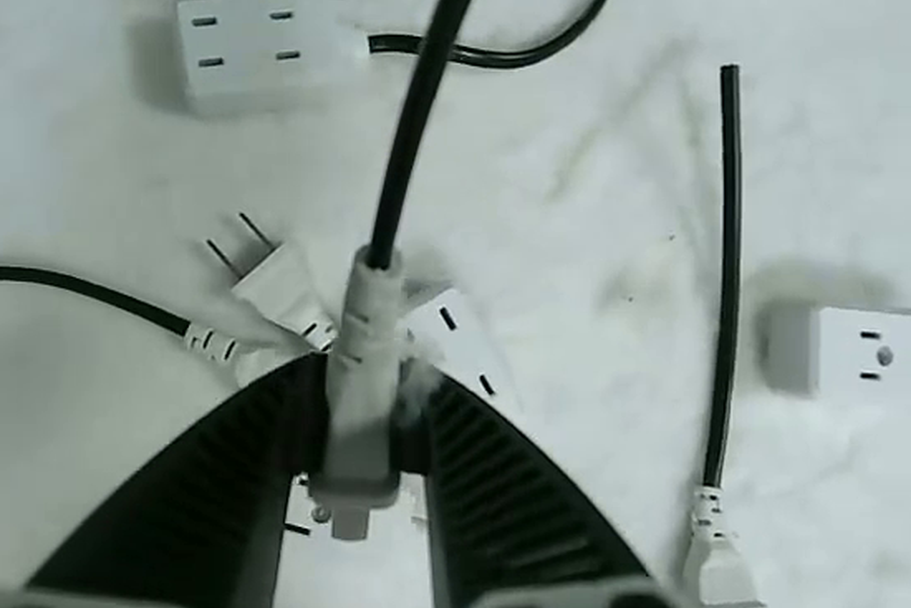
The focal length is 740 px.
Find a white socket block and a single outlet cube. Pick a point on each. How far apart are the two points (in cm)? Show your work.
White socket block: pixel (461, 338), depth ≈ 20.7 cm
Single outlet cube: pixel (842, 348), depth ≈ 21.7 cm
Offset in the image plane ≈ 11.1 cm
Depth offset = 21.7 - 20.7 = 1.0 cm
Total distance = sqrt(offset in the image plane^2 + depth offset^2) = sqrt(11.1^2 + 1.0^2) = 11.1 cm
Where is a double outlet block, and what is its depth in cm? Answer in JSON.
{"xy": [265, 50], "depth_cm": 22.4}
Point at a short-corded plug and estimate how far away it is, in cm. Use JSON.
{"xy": [721, 564], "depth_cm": 22.3}
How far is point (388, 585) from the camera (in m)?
0.217
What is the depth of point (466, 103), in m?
0.235
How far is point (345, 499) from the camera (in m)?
0.125
